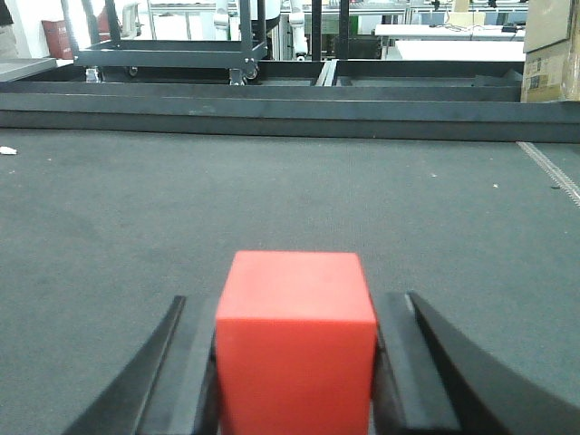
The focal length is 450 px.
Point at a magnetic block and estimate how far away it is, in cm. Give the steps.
Position in the image: (296, 348)
Opposite edges: (215, 343), (376, 343)
Apparent span = 376 − 215 = 161 px
Physical span ≈ 3.3 cm
Depth = focal length × physical span ÷ apparent span = 450 × 3.3 ÷ 161 = 9.2 cm
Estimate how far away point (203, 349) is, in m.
0.090
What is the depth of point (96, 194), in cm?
70.1
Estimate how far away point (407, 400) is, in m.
0.076
